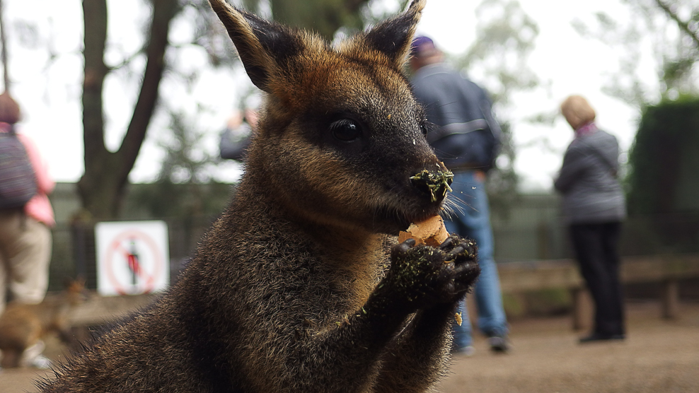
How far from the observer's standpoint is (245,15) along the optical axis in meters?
3.05

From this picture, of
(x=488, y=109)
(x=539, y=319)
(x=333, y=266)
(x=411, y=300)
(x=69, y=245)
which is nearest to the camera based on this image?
(x=411, y=300)

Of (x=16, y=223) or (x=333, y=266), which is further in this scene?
(x=16, y=223)

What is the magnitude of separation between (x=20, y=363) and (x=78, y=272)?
11.6ft

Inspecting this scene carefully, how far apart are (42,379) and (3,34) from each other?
1060 cm

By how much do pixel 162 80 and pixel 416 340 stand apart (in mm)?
11952

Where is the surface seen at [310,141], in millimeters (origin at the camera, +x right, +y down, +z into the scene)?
(-166, -240, 2808)

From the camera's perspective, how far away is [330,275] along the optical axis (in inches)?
108

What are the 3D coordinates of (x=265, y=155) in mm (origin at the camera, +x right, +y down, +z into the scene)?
(-383, -189, 2976)

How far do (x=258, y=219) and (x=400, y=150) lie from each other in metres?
0.71

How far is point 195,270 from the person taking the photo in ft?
9.73

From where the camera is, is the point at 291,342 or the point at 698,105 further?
the point at 698,105

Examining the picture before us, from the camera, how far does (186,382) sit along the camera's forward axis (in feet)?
8.81

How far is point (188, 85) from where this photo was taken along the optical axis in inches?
524

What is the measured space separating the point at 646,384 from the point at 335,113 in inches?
139

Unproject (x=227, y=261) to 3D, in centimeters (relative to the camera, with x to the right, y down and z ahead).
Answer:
(-51, 28, 274)

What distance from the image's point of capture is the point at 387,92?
288 cm

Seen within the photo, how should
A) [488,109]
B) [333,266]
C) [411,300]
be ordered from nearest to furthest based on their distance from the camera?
[411,300], [333,266], [488,109]

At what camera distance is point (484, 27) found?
145 feet

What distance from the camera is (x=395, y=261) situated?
7.66 feet

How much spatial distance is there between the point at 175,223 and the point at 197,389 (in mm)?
10307

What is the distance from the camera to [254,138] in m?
3.29

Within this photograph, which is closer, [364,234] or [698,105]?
[364,234]
